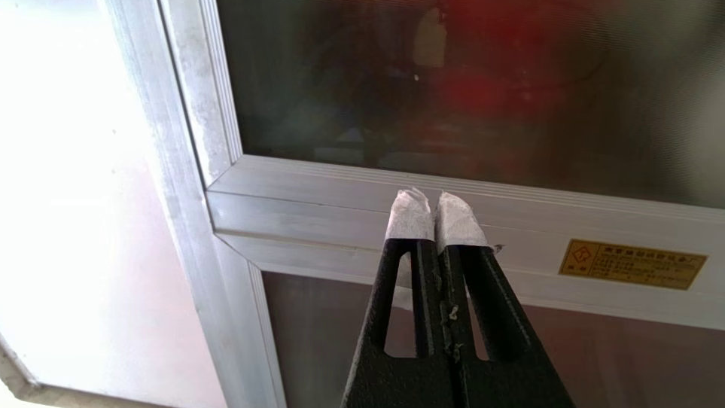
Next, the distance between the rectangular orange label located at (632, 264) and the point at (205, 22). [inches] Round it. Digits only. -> 13
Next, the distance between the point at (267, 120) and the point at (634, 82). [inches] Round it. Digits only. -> 9
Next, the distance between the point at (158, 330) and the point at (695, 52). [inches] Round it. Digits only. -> 35
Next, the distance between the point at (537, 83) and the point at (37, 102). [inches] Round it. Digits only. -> 24
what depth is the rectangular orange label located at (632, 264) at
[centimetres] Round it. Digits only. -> 33
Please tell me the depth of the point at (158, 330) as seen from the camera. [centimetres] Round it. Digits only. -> 88
